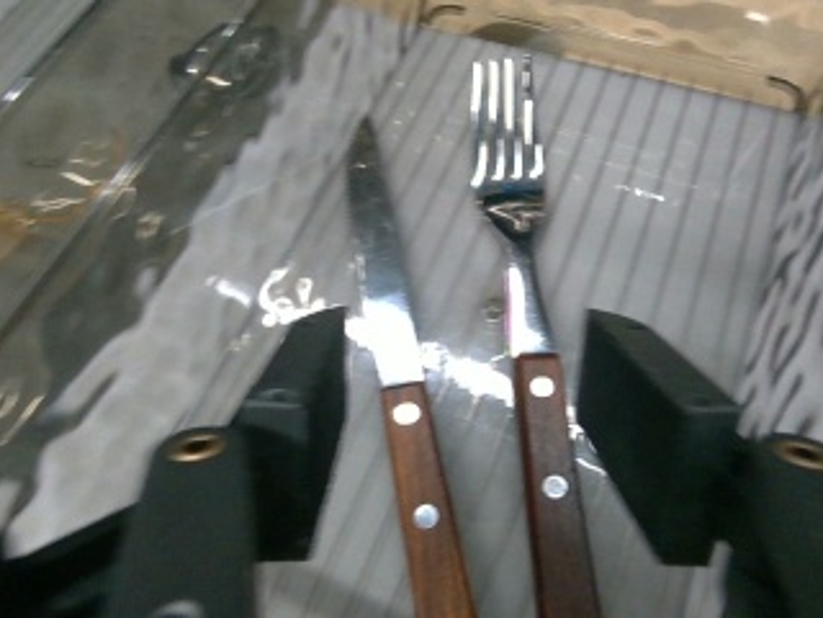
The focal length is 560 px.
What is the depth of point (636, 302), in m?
0.176
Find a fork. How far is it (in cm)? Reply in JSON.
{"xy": [510, 150], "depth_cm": 20.4}
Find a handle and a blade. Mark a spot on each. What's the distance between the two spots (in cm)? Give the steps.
Handle: at (430, 531), depth ≈ 14.2 cm
Blade: at (379, 269), depth ≈ 18.3 cm
Offset across the image ≈ 7.1 cm
Depth offset = 18.3 - 14.2 = 4.1 cm
Total distance = √(offset across the image² + depth offset²) = √(7.1² + 4.1²) = 8.2 cm
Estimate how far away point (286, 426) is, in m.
0.072
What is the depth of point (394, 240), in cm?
18.7
